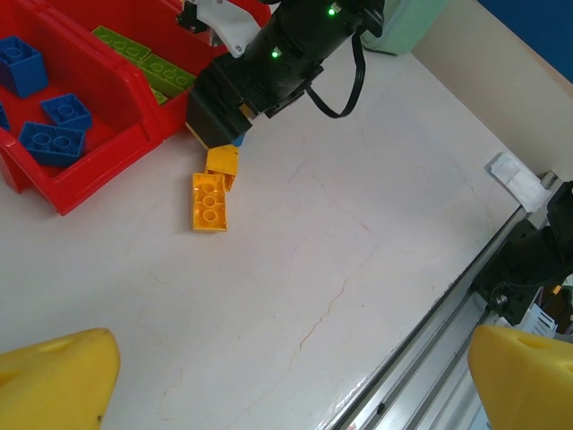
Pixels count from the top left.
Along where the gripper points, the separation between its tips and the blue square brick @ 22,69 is 11.1 inches.
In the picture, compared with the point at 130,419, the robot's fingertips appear higher.
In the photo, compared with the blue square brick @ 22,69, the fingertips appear lower.
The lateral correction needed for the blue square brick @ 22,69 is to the left.
